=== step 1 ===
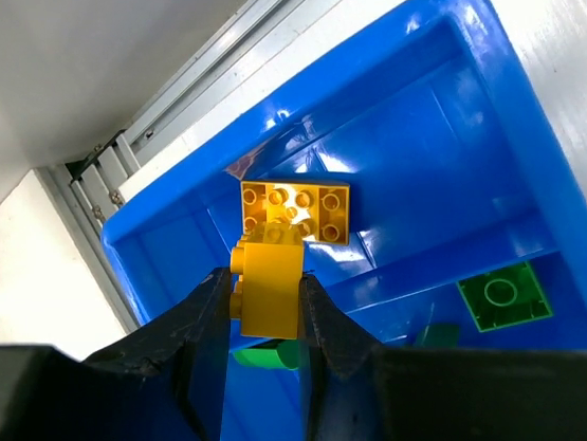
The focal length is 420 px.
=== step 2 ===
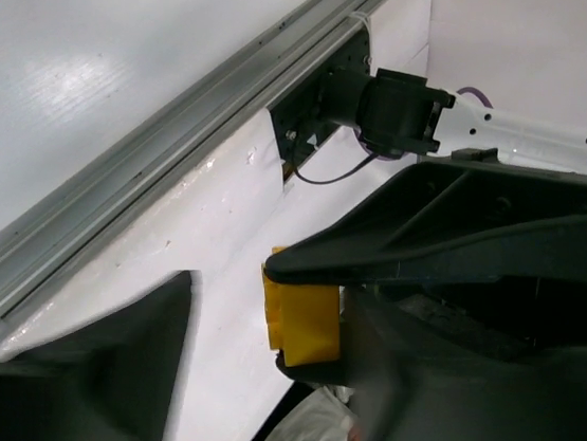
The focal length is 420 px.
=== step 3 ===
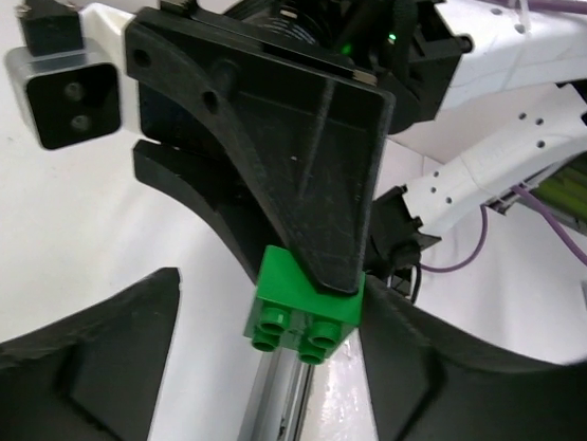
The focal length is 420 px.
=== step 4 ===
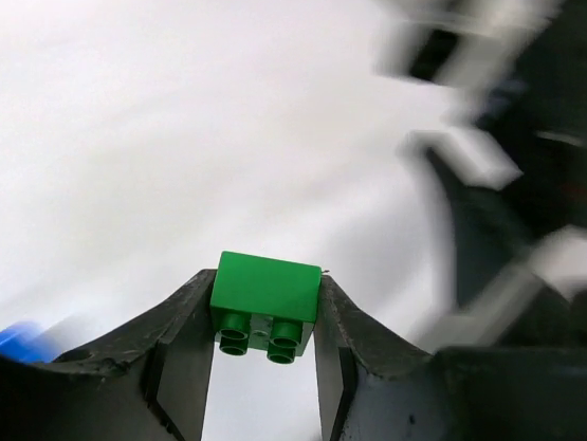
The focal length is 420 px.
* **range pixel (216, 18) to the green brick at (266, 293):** 23.3 in
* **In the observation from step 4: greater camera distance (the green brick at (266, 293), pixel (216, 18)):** pixel (216, 18)
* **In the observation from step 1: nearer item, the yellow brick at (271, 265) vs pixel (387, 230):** the yellow brick at (271, 265)
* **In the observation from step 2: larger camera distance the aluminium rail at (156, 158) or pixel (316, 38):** pixel (316, 38)
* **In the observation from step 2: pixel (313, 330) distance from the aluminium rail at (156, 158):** 11.1 in
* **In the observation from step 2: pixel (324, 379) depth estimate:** 5.5 in
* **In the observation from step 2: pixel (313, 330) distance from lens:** 5.3 in
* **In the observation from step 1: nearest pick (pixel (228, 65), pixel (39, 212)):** pixel (228, 65)
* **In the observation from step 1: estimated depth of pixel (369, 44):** 5.1 in
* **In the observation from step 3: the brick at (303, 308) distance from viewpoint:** 4.7 in
